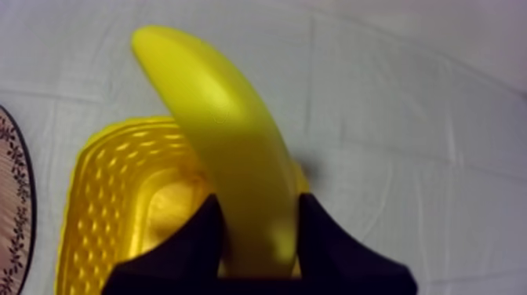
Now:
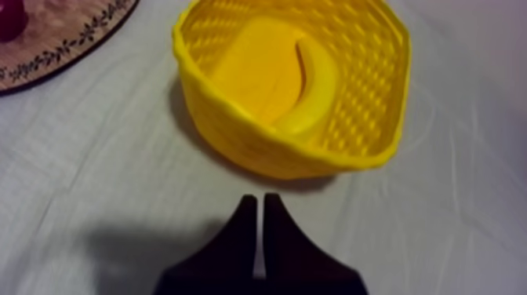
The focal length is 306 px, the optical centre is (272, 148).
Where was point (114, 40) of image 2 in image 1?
[37, 254]
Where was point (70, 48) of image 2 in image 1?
[12, 277]
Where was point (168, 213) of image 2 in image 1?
out of view
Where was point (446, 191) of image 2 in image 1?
[410, 264]
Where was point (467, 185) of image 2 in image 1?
[440, 239]
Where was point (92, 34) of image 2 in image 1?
[19, 260]
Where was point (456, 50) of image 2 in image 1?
[418, 48]
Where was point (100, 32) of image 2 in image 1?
[23, 256]
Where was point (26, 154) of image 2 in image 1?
out of view
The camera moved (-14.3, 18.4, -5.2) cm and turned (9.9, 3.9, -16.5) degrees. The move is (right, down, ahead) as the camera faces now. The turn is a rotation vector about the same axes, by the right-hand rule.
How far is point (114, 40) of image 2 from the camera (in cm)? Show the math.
In image 1: (37, 254)
Lens distortion: too large to triangulate
Depth ≈ 26.3 cm
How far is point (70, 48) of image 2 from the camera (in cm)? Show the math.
In image 1: (12, 277)
Lens distortion: too large to triangulate
Depth ≈ 23.4 cm
